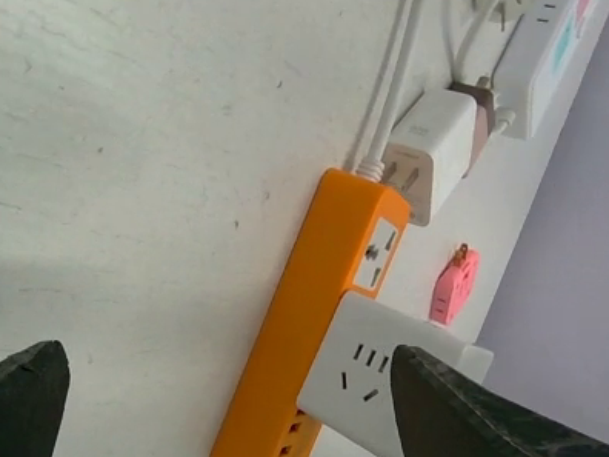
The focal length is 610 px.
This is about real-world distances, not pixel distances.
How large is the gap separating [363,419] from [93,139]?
163mm

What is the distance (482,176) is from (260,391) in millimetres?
346

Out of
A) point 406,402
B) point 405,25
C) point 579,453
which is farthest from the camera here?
point 405,25

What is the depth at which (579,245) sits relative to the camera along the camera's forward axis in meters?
0.839

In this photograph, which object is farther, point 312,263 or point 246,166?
point 312,263

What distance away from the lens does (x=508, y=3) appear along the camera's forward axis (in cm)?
38.0

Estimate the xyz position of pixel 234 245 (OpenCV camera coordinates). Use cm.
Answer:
(-2.8, 0.7, 24.3)

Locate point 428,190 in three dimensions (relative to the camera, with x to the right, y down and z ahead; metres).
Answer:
(0.066, -0.020, 0.336)

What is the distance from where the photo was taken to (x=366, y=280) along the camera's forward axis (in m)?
0.296

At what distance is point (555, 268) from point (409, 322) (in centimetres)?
65.8

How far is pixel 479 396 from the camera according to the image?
0.106 m

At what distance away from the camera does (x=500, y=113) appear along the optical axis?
490mm

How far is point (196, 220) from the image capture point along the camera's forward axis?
8.52 inches

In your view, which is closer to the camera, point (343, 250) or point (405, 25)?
point (343, 250)

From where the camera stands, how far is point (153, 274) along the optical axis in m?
0.205

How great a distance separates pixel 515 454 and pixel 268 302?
208 millimetres

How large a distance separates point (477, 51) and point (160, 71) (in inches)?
11.69

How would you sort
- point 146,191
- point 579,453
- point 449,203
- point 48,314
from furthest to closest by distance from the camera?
point 449,203
point 146,191
point 48,314
point 579,453

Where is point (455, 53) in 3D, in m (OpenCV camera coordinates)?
(0.091, -0.105, 0.388)

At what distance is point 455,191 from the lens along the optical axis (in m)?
0.496

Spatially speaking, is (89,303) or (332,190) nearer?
(89,303)

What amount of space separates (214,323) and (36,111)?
0.127 meters

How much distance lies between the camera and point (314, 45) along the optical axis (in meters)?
0.247
